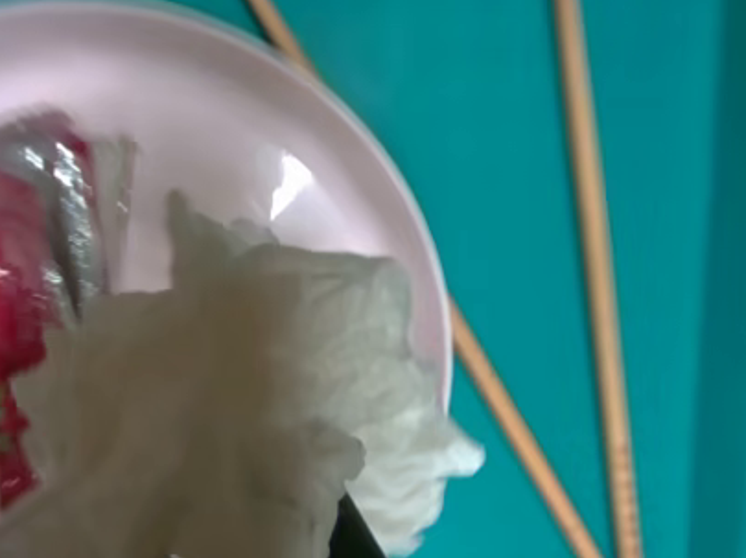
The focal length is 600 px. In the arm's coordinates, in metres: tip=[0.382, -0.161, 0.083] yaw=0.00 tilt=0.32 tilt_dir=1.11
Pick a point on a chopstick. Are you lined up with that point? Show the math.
Chopstick: pixel (489, 385)
Going straight down, the gripper lands at: (266, 361)
Error right in the picture ≈ 0.070 m
Error up in the picture ≈ -0.009 m
Picture right, in the arm's axes = (cos(yaw), sin(yaw)) = (cos(0.00), sin(0.00)) = (1.000, 0.000)
Picture up, in the arm's axes = (-sin(yaw), cos(yaw)) = (0.000, 1.000)
Move = error right * picture right + error up * picture up = 0.070 * (1.000, 0.000) + (-0.009) * (0.000, 1.000) = (0.070, -0.009) m
New position = tip + move = (0.382, -0.161) + (0.070, -0.009) = (0.452, -0.170) m
Distance to move = sqrt(0.070^2 + (-0.009)^2) = 0.071 m
Lined up (within 0.02 m)? 0.071 >= 0.02, so no
